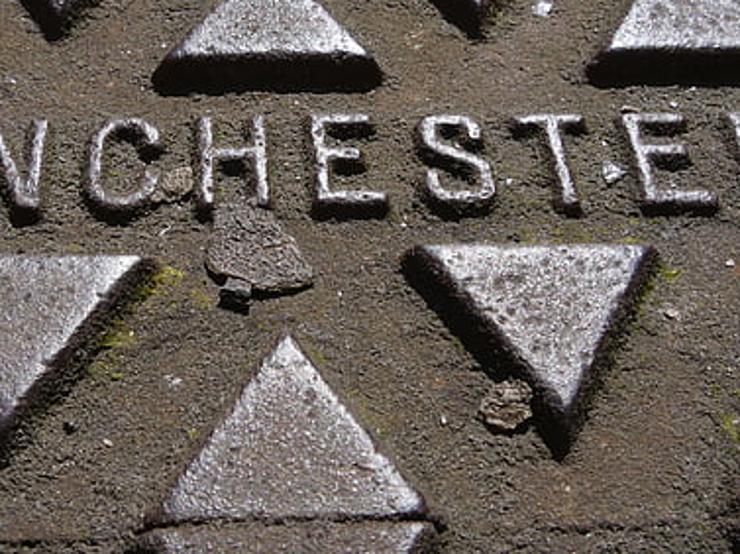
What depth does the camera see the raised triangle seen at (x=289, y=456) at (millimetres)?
About 275 mm.
